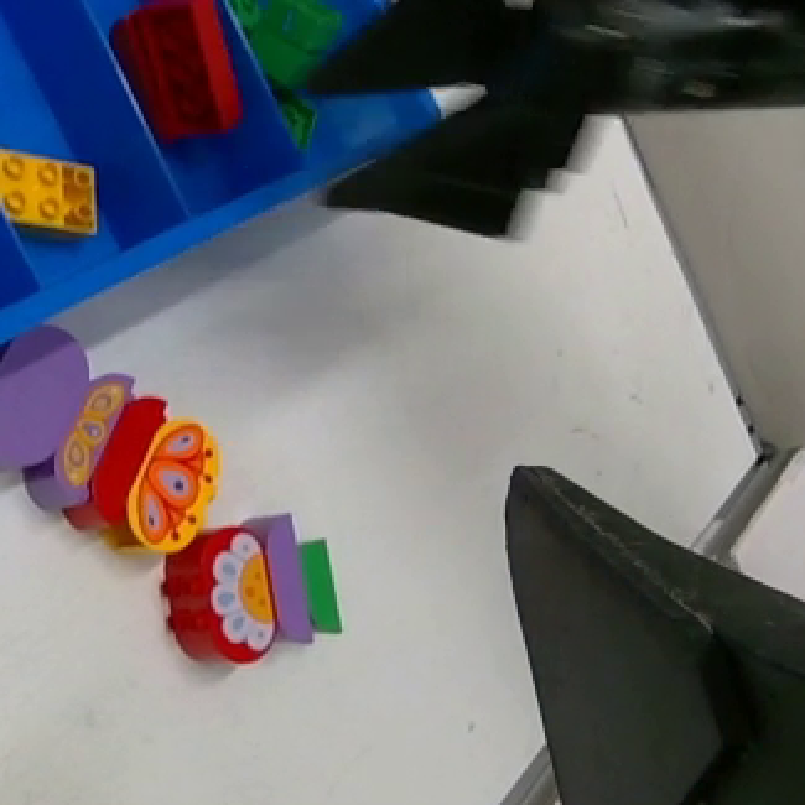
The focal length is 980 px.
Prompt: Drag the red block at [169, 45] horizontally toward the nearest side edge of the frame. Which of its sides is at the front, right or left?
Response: left

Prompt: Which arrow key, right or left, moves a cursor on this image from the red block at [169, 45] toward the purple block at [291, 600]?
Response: right

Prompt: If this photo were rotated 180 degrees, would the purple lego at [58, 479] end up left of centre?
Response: no

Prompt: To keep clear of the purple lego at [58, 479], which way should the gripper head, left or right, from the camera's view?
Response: right

